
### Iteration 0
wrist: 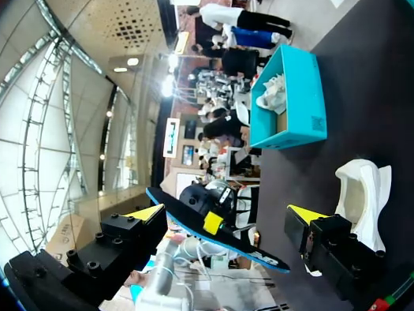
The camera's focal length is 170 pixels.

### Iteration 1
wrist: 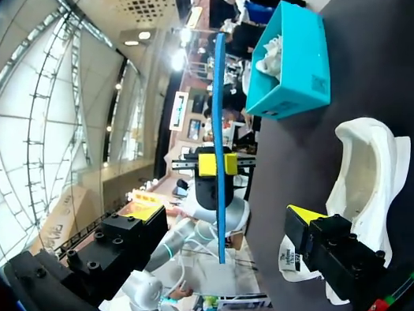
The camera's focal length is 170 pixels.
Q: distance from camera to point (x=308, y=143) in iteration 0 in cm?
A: 48.1
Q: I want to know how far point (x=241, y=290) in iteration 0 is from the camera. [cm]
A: 80.9
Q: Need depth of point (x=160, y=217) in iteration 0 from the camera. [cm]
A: 10.4
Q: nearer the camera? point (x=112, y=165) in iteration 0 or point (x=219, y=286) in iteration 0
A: point (x=219, y=286) in iteration 0
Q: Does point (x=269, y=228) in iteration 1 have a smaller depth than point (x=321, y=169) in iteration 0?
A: No.
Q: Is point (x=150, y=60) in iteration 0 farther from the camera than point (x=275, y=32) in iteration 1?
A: Yes.
